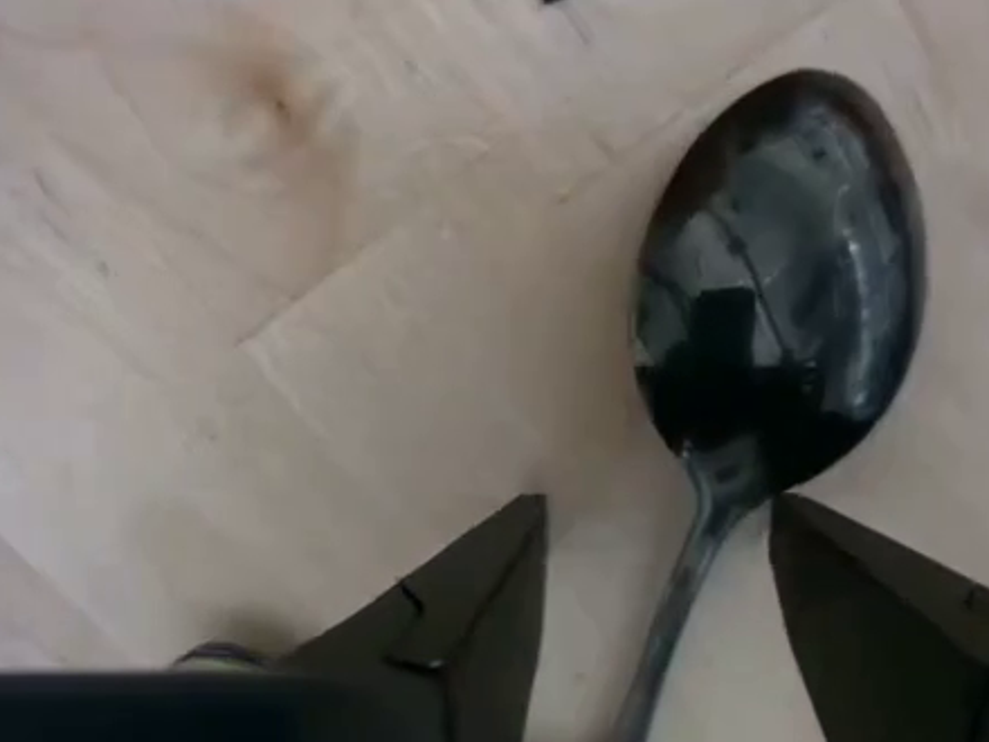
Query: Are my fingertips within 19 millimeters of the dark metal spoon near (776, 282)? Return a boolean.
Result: false
